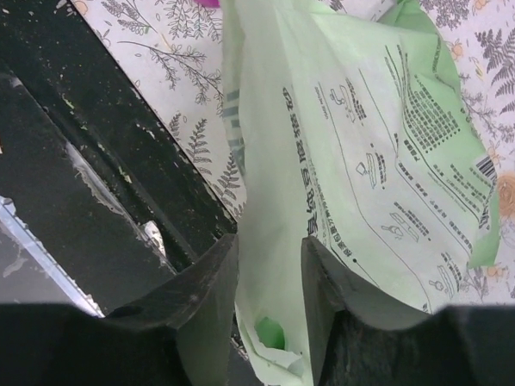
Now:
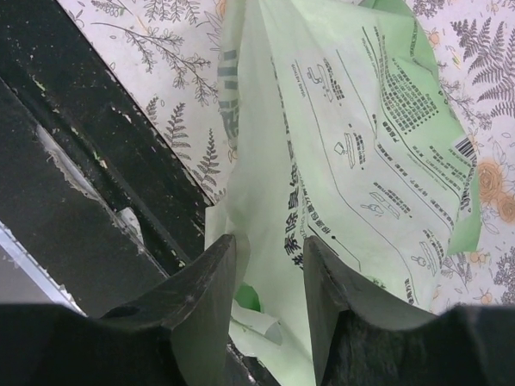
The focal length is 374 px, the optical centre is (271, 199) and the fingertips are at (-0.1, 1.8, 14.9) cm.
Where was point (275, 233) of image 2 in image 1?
[296, 260]
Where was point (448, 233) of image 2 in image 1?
[466, 257]
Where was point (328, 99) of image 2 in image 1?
[350, 120]
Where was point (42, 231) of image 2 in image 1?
[71, 243]
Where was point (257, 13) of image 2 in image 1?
[276, 35]
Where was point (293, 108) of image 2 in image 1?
[315, 130]
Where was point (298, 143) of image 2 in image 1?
[321, 165]
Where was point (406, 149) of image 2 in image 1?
[427, 168]
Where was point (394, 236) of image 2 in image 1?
[413, 260]
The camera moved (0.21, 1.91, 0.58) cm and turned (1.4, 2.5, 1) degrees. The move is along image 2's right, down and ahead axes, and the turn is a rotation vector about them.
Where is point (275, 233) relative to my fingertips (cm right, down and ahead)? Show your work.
Match in image 1: (296, 260)
Lens distortion: small
Without the rotation = (296, 260) rotated by (-1.4, -2.5, -1) degrees = (281, 269)
Disparity in y = 269 − 233 = 36 px
Pixels from centre = 269 − 199 = 70 px
Depth = (focal length × move down − pixels from centre × move ahead) ÷ disparity = (374 × 1.91 − 70 × 0.58) ÷ 36 = (714.34 − 40.6) ÷ 36 = 673.74 ÷ 36 = 18.7 cm
Right of the camera = (x − centre x) × depth ÷ focal length = (275 − 271) × 18.7 ÷ 374 = 0.2 cm
Down from the camera = (y − centre y) × depth ÷ focal length = (233 − 199) × 18.7 ÷ 374 = 1.7 cm
From the fingertips = (right, down, depth) − fingertips = (0.2, 1.7, 18.7) − (-0.1, 1.8, 14.9) = (0.3, -0.1, 3.8) cm
Would closing now pinch that exact spot? no
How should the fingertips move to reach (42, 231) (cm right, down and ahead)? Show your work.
Match in image 1: (71, 243)
Lens distortion: small
Without the rotation = (71, 243) rotated by (-1.4, -2.5, -1) degrees = (50, 257)
Disparity in y = 257 − 231 = 26 px
Pixels from centre = 257 − 199 = 58 px
Depth = (focal length × move down − pixels from centre × move ahead) ÷ disparity = (374 × 1.91 − 58 × 0.58) ÷ 26 = (714.34 − 33.64) ÷ 26 = 680.7 ÷ 26 = 26.2 cm
Right of the camera ≈ -16.2 cm
Down from the camera ≈ 2.3 cm
From the fingertips = (right, down, depth) − fingertips = (-16.2, 2.3, 26.2) − (-0.1, 1.8, 14.9) = (-16.1, 0.5, 11.3) cm
Would closing now pinch that exact spot? no
